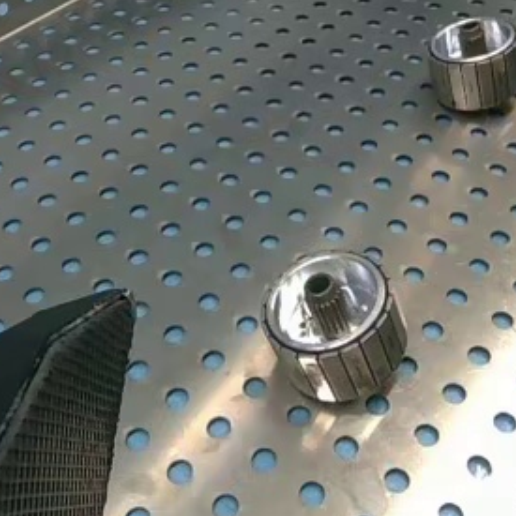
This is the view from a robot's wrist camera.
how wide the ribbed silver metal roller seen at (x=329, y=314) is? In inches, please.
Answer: Roughly 1.4 inches.
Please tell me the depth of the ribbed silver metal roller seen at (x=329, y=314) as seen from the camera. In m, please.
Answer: The depth is 0.207 metres.
